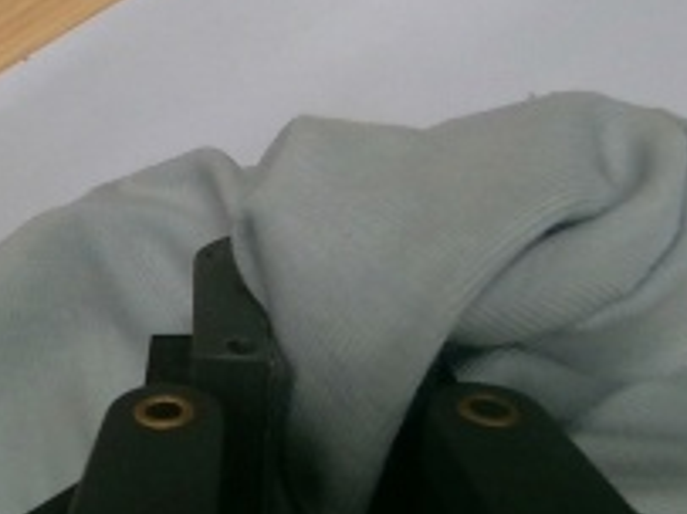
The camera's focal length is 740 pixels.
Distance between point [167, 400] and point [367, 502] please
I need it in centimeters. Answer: 2.5
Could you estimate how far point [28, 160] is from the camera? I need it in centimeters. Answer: 34.4
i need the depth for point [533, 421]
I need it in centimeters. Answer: 7.6
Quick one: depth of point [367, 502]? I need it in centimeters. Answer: 8.3
